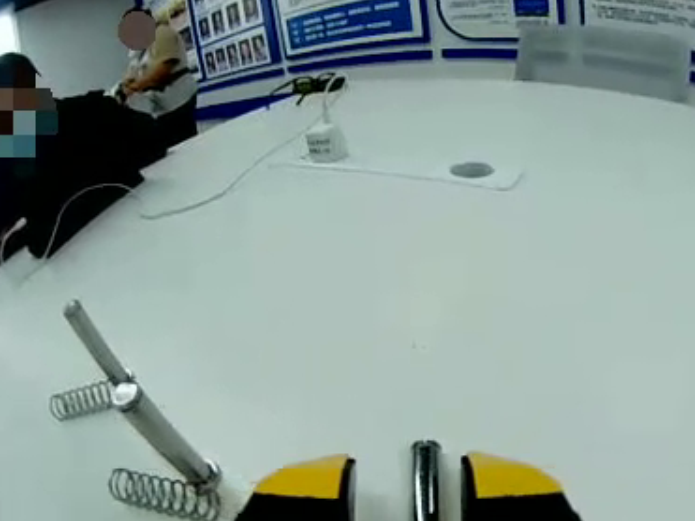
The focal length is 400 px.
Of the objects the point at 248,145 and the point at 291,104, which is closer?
the point at 248,145

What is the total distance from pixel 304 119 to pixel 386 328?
1.973ft

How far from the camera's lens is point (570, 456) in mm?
114

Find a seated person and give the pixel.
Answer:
[30,167]

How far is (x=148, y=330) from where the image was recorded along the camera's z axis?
0.780ft

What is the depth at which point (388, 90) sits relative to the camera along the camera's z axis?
2.742 ft

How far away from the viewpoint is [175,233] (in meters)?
0.365

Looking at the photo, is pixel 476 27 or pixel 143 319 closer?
pixel 143 319

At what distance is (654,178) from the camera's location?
0.928 ft

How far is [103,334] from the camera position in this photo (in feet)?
0.801

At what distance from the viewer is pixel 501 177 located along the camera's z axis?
0.328 m

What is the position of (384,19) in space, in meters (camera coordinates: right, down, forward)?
(0.173, -1.459, 2.061)

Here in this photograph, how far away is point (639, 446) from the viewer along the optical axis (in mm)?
106

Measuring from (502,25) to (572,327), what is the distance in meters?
2.062

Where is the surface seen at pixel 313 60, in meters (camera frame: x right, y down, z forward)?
(-0.286, -1.431, 2.583)

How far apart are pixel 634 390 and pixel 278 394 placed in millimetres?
160

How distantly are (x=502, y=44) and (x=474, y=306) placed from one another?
2.052m

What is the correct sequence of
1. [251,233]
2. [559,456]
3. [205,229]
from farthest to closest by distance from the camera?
[205,229]
[251,233]
[559,456]
